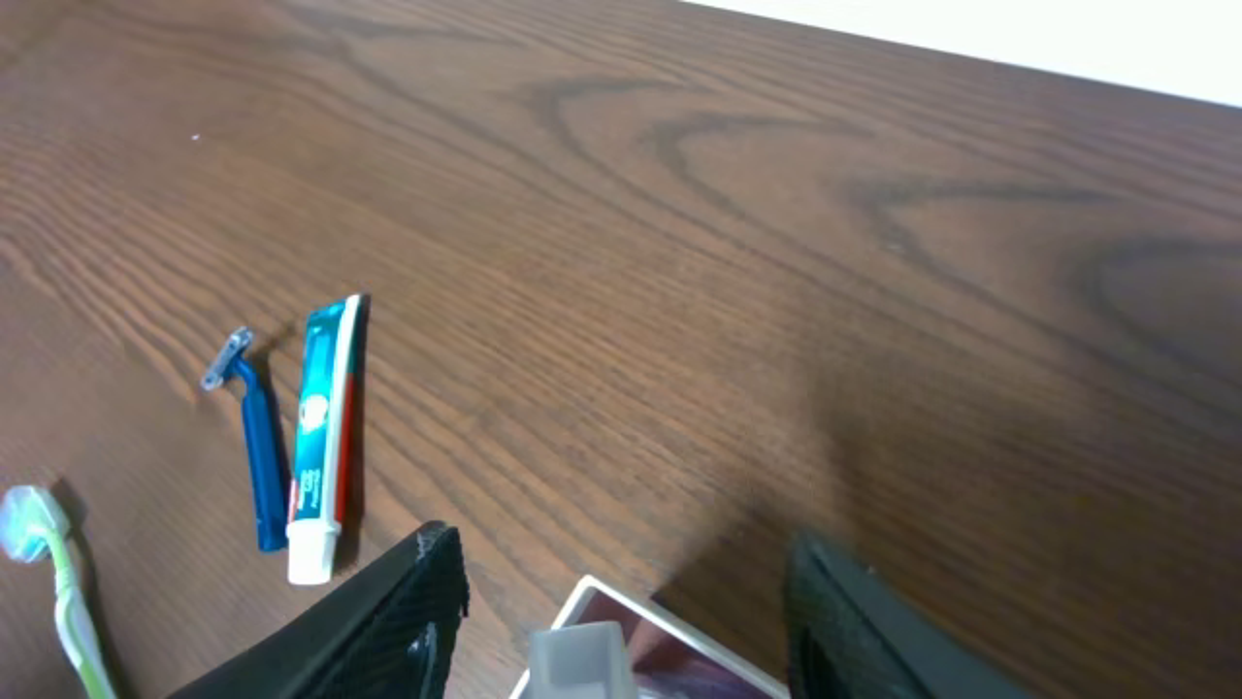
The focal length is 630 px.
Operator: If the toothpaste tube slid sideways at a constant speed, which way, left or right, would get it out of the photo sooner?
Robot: Left
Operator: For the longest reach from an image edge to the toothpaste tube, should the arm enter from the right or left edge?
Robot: Right
